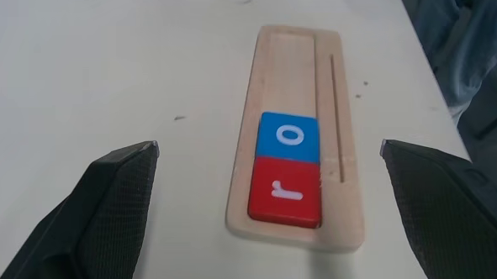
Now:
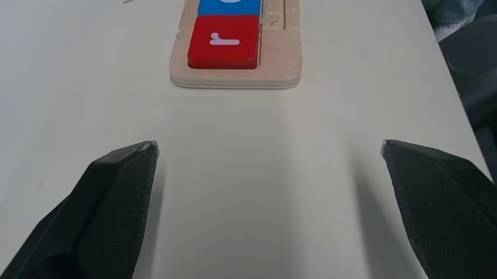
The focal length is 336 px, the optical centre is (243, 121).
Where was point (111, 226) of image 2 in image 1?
on the gripper
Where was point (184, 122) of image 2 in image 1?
[237, 271]
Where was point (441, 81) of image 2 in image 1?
hidden
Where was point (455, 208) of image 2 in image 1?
on the gripper
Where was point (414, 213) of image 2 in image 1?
on the gripper
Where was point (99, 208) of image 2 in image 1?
on the gripper
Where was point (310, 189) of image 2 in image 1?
out of view
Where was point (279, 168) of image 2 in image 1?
out of view
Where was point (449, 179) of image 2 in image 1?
on the gripper
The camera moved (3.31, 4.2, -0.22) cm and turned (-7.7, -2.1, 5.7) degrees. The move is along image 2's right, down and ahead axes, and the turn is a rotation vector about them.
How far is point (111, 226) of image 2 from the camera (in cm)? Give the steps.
In image 1: it moves with the camera, so can't triangulate
Estimated depth ≈ 7.0 cm
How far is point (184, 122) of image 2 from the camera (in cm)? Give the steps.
In image 1: (237, 271)
Lens distortion: small
Without the rotation = (237, 271) rotated by (7.7, 2.1, -5.7) degrees = (261, 219)
Shift in y = 219 - 122 = 97 px
Pixels from centre = 219 - 121 = 98 px
Depth = (focal length · move down - pixels from centre · move ahead) / shift = (336 · 4.2 - 98 · (-0.22)) / 97 = (1411.2 - (-21.56)) / 97 = 1432.76 / 97 = 14.8 cm
